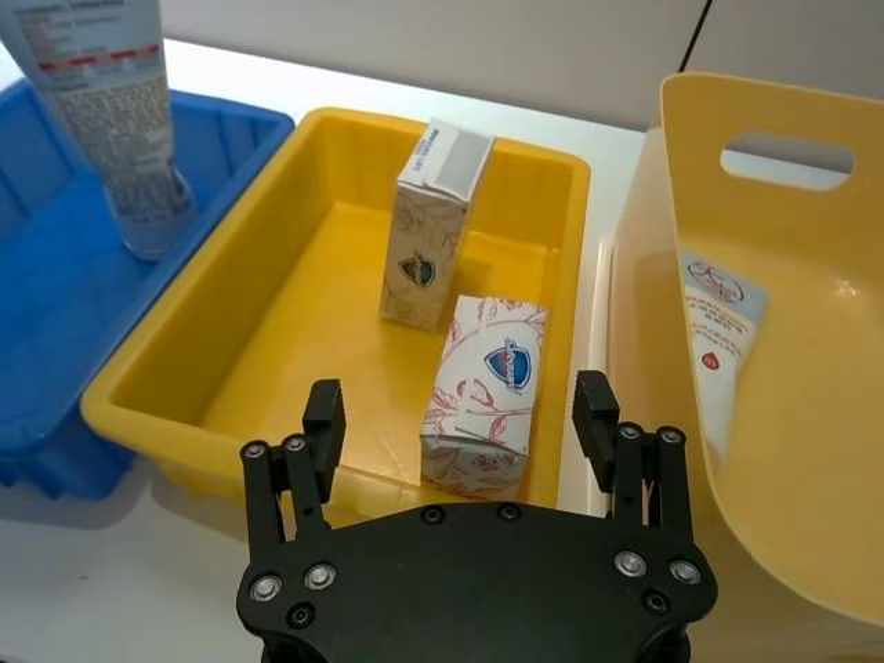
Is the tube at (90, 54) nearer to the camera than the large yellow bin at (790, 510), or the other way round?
The tube
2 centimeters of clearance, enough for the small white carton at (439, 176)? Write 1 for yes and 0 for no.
0
